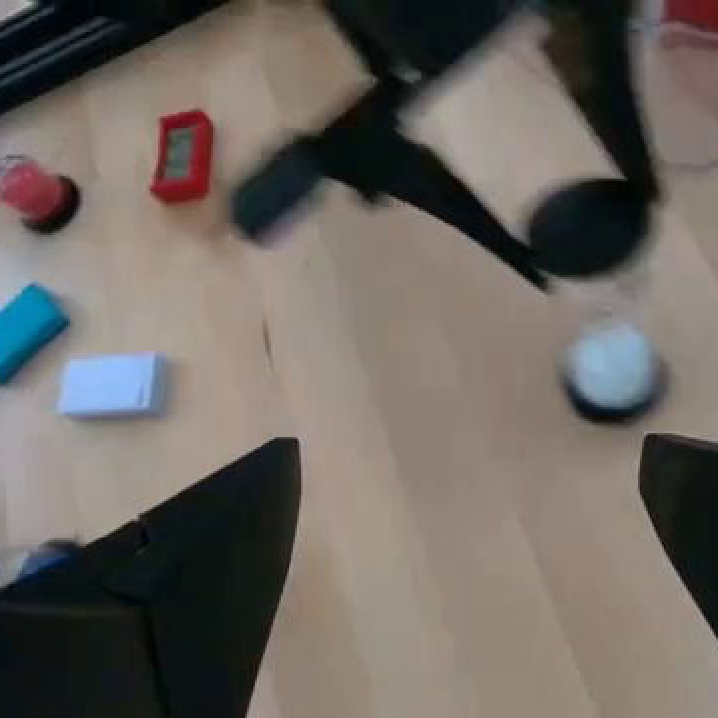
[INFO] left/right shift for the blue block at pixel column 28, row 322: left by 26.1cm
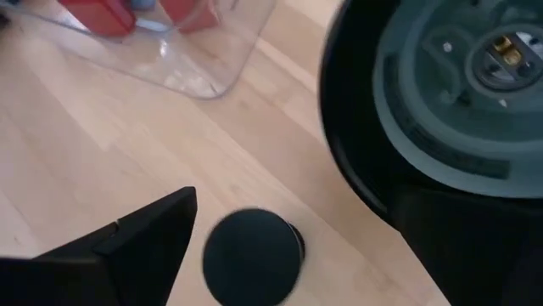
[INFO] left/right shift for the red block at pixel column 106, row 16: left by 17.7cm
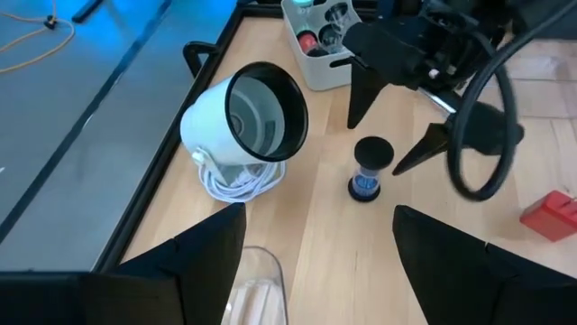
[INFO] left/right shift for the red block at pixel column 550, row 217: right by 29.8cm
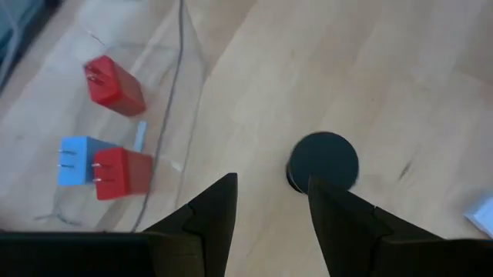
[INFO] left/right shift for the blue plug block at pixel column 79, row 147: left by 16.9cm
